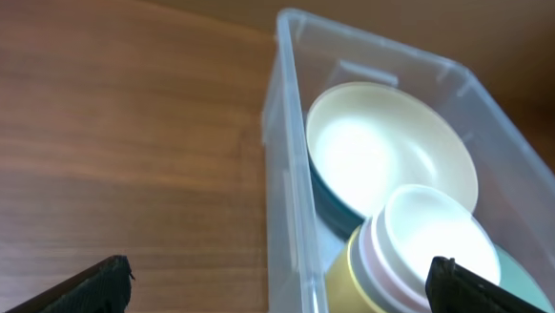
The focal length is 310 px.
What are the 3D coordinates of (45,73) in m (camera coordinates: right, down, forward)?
(-0.269, -0.097, 0.359)

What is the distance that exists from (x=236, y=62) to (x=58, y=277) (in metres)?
0.372

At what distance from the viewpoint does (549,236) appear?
0.948 ft

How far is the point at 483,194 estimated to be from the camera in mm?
359

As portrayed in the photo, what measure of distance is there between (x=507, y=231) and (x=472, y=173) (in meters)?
0.070

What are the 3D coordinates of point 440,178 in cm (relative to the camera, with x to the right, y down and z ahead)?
(19.4, 2.7, 36.6)

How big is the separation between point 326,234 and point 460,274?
0.825 ft

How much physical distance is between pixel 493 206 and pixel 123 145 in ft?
1.361

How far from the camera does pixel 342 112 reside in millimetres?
386

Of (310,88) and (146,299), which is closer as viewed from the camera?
(146,299)

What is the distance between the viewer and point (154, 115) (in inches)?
14.54

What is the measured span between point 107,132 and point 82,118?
0.102ft

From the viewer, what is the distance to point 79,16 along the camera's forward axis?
1.462 feet

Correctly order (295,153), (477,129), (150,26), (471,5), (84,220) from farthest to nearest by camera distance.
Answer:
1. (471,5)
2. (150,26)
3. (477,129)
4. (84,220)
5. (295,153)

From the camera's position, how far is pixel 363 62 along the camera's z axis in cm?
39.7

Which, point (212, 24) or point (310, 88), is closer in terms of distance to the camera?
point (310, 88)

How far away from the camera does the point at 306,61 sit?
1.287 feet

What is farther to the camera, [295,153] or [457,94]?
[457,94]

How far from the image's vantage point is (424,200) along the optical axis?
0.208 m

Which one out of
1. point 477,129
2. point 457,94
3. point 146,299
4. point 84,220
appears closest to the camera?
point 146,299

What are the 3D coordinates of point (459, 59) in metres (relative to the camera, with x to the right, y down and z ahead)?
(0.421, -0.224, 0.711)

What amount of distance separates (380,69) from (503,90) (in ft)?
1.998

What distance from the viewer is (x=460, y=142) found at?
37.1cm
